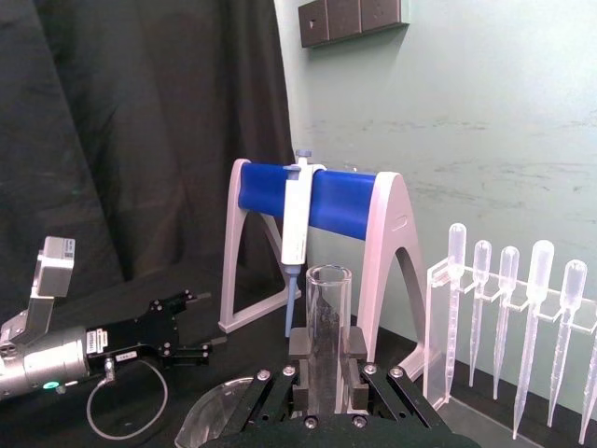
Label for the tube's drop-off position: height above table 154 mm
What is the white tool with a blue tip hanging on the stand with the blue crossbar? It is a laboratory pipette.
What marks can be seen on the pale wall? The wall has faint, dark horizontal scuff marks.
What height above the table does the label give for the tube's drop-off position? The label gives a height of 154 mm.
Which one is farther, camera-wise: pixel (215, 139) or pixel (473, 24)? pixel (215, 139)
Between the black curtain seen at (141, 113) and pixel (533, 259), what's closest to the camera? pixel (533, 259)
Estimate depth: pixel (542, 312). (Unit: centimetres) about 29 centimetres
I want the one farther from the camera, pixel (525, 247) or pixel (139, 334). pixel (525, 247)
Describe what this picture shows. A robot gripper holds a clear tube over a dark surface, with a pipette on a stand, a rack of plastic droppers and another robot arm nearby.
